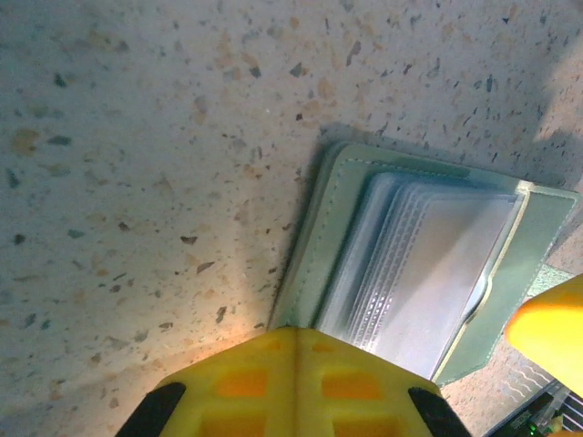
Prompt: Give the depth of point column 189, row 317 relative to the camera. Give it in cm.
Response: It's 7.5 cm away.

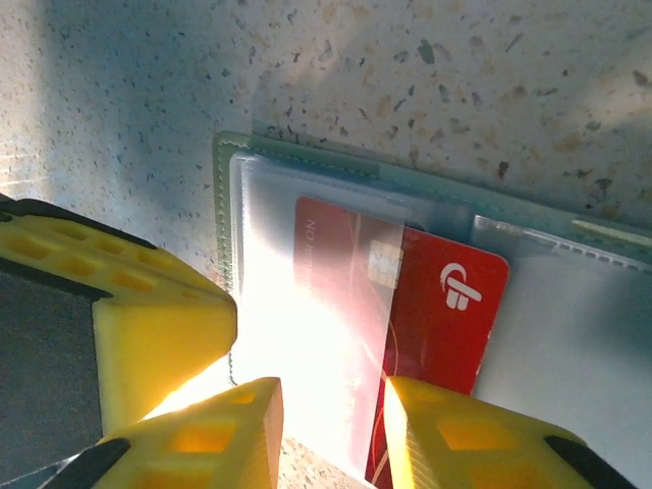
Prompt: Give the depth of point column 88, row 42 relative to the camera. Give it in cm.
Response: It's 17.1 cm away.

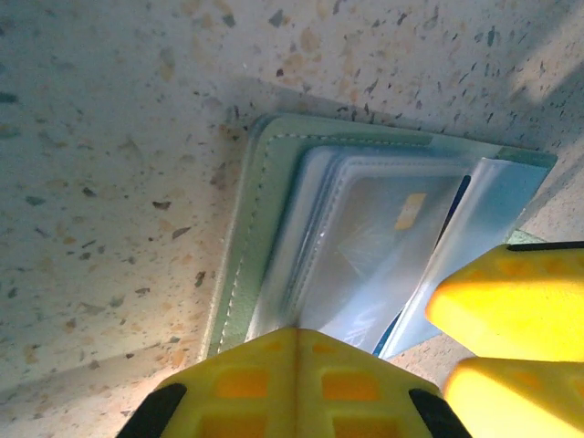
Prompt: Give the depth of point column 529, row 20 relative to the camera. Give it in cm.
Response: It's 10.0 cm away.

